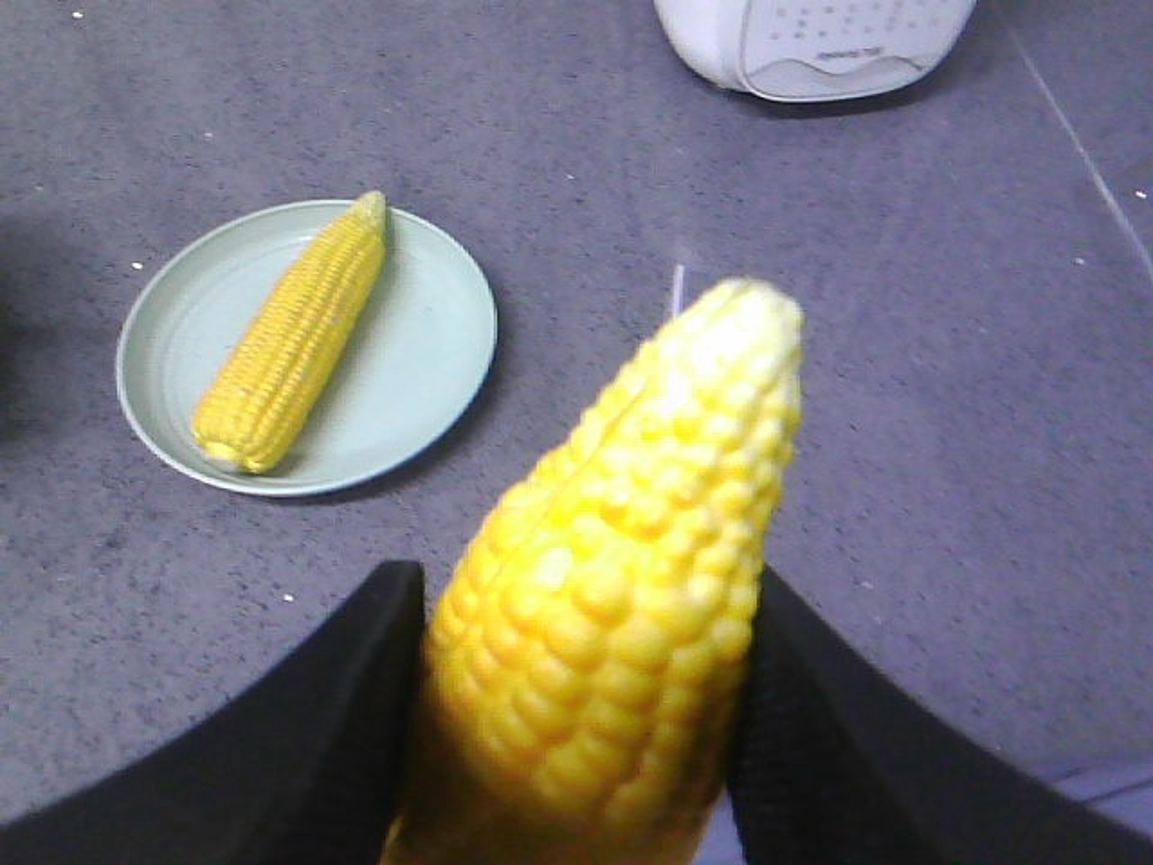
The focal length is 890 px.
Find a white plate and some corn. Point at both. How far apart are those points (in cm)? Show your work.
White plate: at (422, 343), depth ≈ 49.8 cm
Corn: at (590, 629), depth ≈ 9.6 cm
Offset in the image plane ≈ 10.4 cm
Depth offset = 49.8 − 9.6 = 40.2 cm
Distance = √(offset in the image plane² + depth offset²) = √(10.4² + 40.2²) = 41.5 cm
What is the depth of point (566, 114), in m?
0.616
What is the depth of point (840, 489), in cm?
45.7
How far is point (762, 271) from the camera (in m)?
0.537
